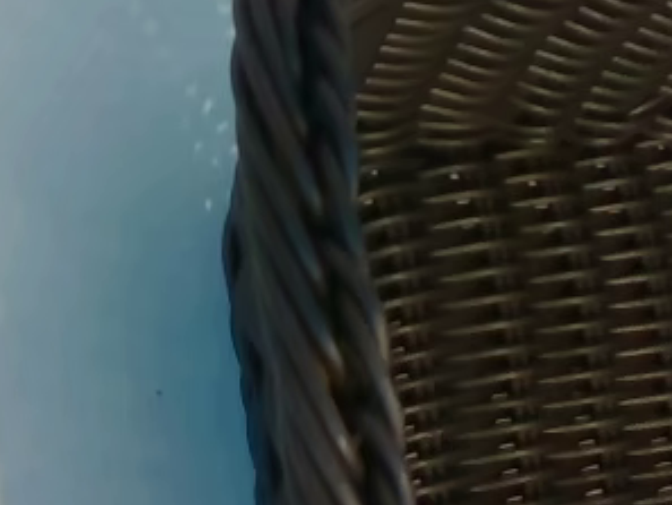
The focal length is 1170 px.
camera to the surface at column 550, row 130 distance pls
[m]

0.20m

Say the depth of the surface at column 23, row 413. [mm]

177mm

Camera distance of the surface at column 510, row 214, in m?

0.20m

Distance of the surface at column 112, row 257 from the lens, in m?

0.18m

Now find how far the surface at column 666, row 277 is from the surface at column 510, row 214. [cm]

3cm

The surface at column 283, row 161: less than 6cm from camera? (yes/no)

no

